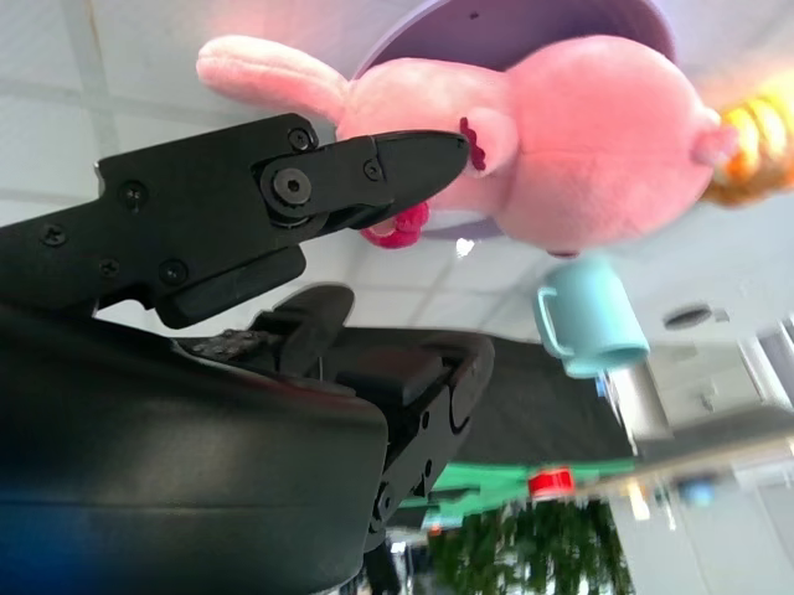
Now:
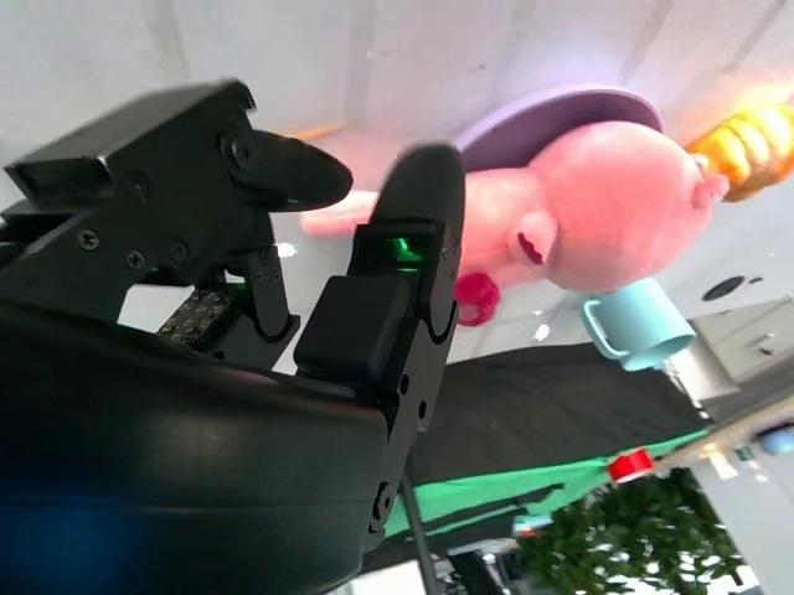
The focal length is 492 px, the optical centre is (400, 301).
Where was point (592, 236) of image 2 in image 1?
[559, 162]
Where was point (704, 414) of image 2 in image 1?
[634, 451]
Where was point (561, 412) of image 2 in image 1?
[494, 414]
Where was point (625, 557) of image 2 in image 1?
[527, 574]
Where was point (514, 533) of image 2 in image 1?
[422, 528]
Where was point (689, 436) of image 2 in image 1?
[614, 466]
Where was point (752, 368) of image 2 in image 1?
[690, 420]
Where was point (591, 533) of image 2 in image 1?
[500, 545]
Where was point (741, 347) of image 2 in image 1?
[685, 396]
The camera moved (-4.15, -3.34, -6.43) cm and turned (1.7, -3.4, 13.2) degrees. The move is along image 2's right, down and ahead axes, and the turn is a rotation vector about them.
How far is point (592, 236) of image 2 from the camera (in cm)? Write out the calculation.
Match in image 1: (559, 162)
Lens distortion: small
Corrected for the turn = (559, 162) rotated by (-1.7, 3.4, -13.2) degrees = (555, 139)
Disparity in y = 139 − 236 = -97 px
Pixels from centre = 139 − 301 = -162 px
Depth = (focal length × move down − pixels from centre × move ahead) ÷ disparity = (492 × (-3.34) − (-162) × (-6.43)) ÷ (-97) = (-1643.28 − 1041.66) ÷ (-97) = -2684.94 ÷ (-97) = 27.7 cm
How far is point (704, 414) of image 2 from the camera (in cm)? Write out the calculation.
Match in image 1: (634, 451)
Lens distortion: small
Corrected for the turn = (634, 451) rotated by (-1.7, 3.4, -13.2) degrees = (704, 409)
Disparity in y = 409 − 414 = -5 px, too small to triangulate
Estimated depth ≈ 113.1 cm
